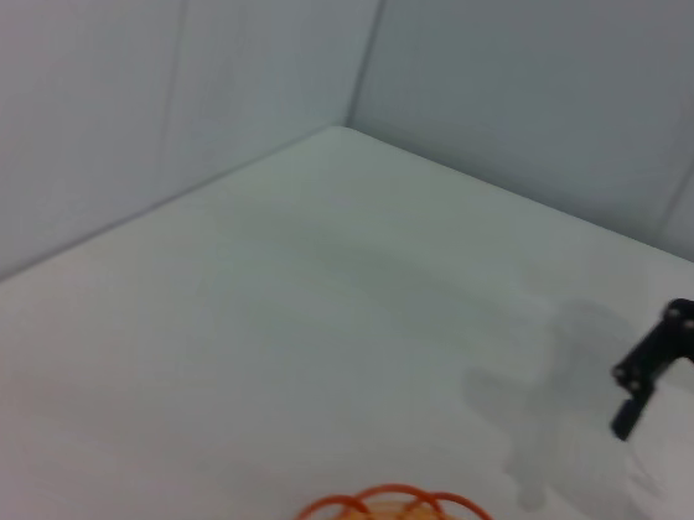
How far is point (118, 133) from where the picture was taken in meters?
0.535

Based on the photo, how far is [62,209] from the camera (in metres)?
0.518

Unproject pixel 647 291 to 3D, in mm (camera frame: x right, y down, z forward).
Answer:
(290, 31, 737)

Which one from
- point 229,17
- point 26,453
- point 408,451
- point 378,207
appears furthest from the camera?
point 378,207

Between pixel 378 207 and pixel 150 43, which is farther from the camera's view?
pixel 378 207

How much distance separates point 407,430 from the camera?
46.7 centimetres

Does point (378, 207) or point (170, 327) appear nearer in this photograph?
point (170, 327)

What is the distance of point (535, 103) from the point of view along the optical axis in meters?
0.858

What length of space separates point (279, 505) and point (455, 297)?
11.21 inches

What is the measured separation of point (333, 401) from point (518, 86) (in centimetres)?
52.2

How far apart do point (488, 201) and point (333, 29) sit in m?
0.250

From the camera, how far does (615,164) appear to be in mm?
849

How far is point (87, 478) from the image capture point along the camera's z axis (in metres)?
0.372

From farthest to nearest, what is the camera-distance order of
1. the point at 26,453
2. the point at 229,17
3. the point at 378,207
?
the point at 378,207 > the point at 229,17 > the point at 26,453

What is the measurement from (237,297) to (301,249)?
0.103 meters

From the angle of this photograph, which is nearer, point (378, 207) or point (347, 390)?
point (347, 390)

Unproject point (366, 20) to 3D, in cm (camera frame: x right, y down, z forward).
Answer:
(2.2, -27.1, 85.4)

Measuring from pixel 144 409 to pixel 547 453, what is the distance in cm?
25.1

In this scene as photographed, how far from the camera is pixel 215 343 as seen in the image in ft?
1.607

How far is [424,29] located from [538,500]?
0.593 meters

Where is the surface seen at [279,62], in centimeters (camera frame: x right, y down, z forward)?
(-6.3, -18.6, 70.9)

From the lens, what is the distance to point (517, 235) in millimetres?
772

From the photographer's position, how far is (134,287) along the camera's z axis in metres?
0.519
